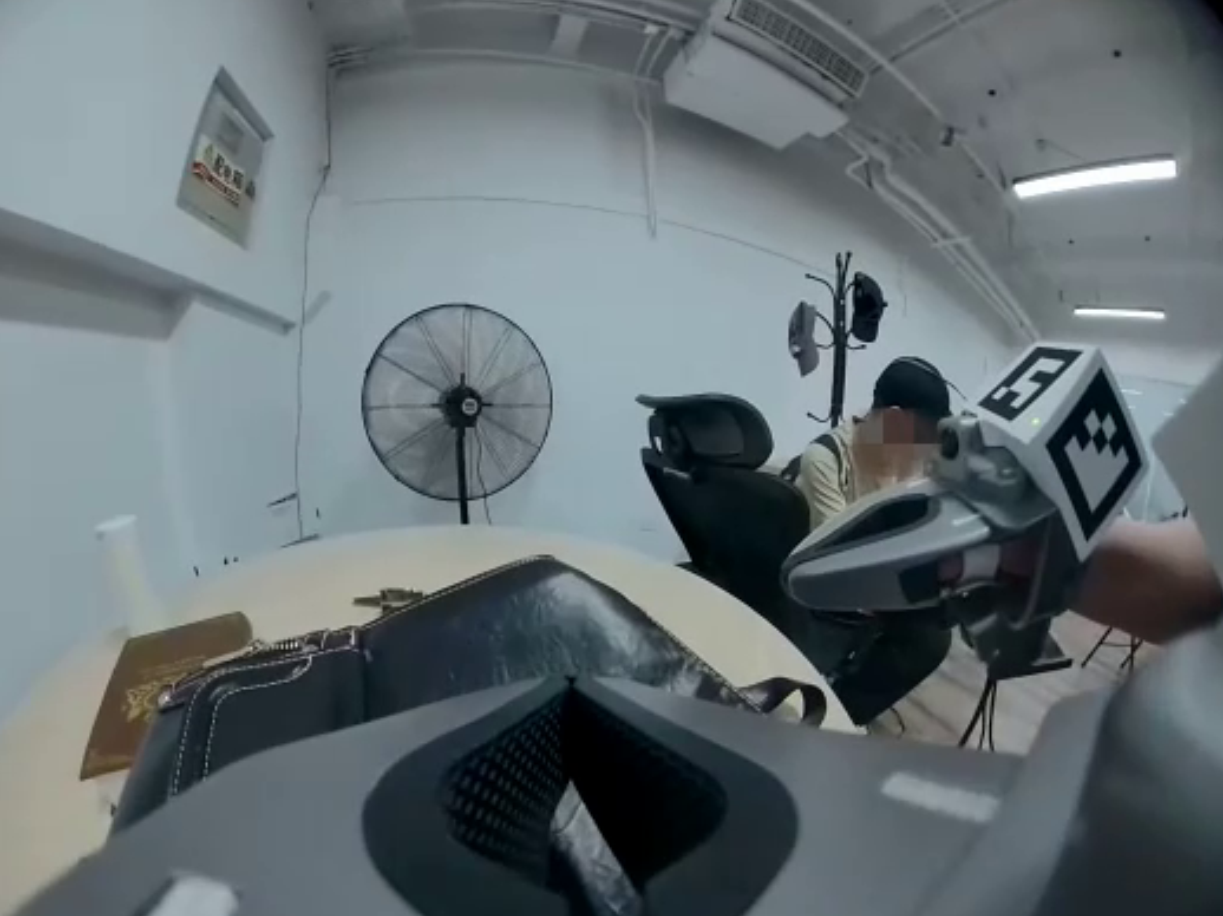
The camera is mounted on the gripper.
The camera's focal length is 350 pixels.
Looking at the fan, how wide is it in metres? 0.74
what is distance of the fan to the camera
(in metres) 1.30
